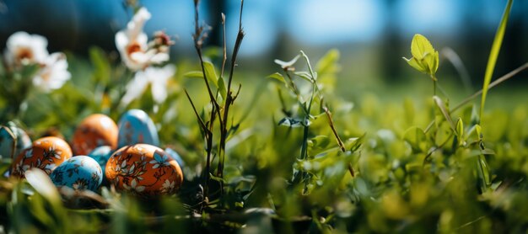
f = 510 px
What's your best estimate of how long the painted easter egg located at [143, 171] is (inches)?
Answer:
2.3
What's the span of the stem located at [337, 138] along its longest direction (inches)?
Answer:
2.2
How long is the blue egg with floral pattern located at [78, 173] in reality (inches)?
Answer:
1.5
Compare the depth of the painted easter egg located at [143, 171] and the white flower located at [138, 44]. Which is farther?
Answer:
white flower
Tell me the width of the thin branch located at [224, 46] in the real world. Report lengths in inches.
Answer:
0.1
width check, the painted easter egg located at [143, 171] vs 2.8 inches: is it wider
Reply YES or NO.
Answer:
NO
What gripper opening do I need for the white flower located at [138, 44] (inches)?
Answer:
2.0
